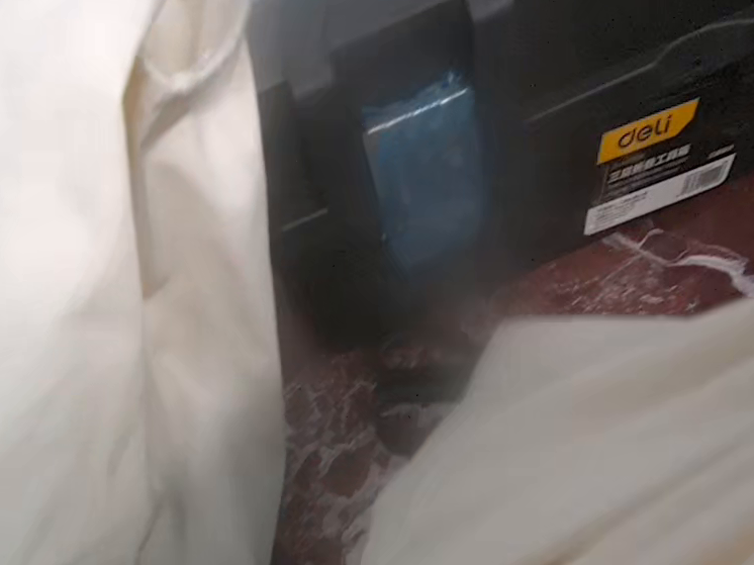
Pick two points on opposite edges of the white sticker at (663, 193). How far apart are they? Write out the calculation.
Actual span ~ 8.6 cm
Edge pixels: (587, 223), (731, 167)
Apparent span = sqrt((731 - 587)**2 + (223 - 167)**2) = 155 px
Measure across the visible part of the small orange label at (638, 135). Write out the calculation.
Actual span ~ 5.1 cm
Edge pixels: (600, 150), (696, 113)
Apparent span = sqrt((696 - 600)**2 + (150 - 113)**2) = 103 px
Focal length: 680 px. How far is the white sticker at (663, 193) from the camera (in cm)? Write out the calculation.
Distance from the camera = focal length * actual span / apparent span = 680 * 8.6 / 155 = 37.7 cm
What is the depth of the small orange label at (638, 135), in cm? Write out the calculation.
Distance from the camera = focal length * actual span / apparent span = 680 * 5.1 / 103 = 33.7 cm
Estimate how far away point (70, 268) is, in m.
0.166
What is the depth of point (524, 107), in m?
0.284
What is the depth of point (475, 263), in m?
0.351
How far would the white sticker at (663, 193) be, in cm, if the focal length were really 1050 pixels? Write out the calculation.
Distance from the camera = focal length * actual span / apparent span = 1050 * 8.6 / 155 = 58.3 cm
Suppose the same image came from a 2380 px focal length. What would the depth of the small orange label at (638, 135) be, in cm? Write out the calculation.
Distance from the camera = focal length * actual span / apparent span = 2380 * 5.1 / 103 = 117.8 cm
